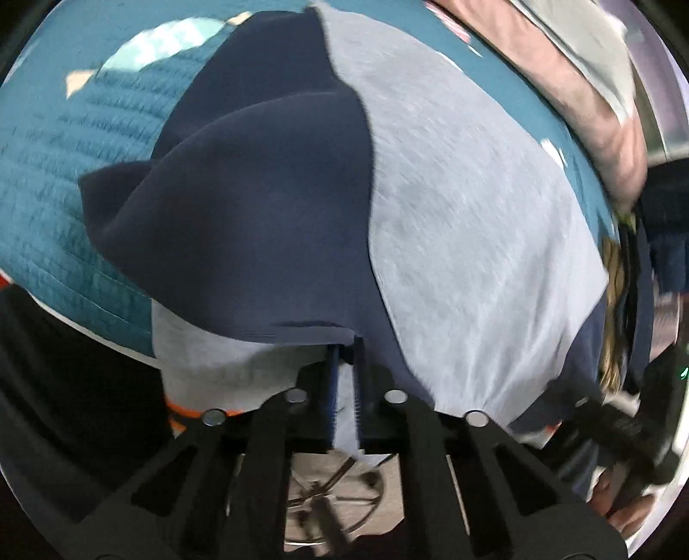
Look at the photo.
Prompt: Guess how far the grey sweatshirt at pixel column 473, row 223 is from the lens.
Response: The camera is 16.2 cm from the grey sweatshirt at pixel column 473, row 223.

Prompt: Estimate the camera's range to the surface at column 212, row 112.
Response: Roughly 11.1 cm.

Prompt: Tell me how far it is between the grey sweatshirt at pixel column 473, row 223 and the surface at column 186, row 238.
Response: About 16.9 cm.

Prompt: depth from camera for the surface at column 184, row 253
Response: It's roughly 9.6 cm from the lens.

